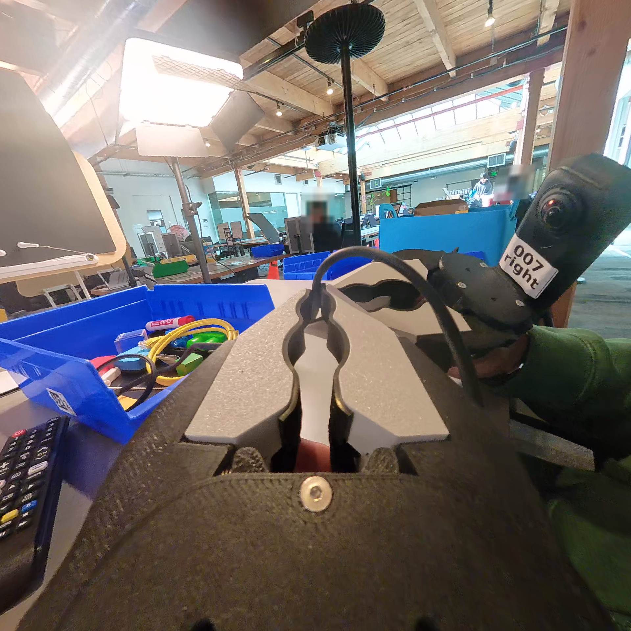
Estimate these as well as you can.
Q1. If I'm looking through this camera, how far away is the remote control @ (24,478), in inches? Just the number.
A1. 7.8

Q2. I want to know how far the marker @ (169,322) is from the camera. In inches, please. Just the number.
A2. 17.3

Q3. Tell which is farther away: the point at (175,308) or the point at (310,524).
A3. point at (175,308)

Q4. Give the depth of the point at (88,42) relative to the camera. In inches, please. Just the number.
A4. 89.0

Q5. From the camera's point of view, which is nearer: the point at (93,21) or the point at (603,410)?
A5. point at (603,410)

